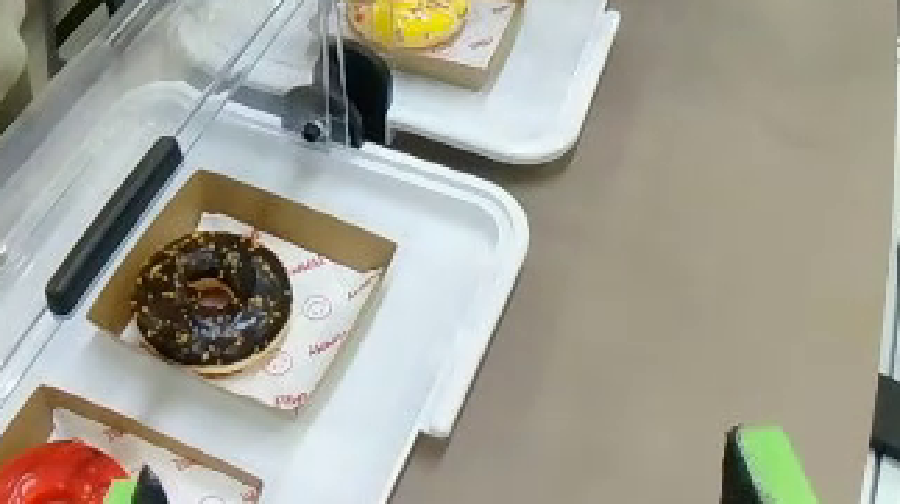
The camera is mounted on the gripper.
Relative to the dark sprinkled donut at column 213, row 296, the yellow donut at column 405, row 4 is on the right in the image.
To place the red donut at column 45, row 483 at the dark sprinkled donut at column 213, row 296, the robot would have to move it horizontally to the right in the image.
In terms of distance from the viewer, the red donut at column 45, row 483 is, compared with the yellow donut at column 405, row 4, closer.
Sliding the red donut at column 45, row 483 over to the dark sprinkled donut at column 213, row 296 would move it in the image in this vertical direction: up.
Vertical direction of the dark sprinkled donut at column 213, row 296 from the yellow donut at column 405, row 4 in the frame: down
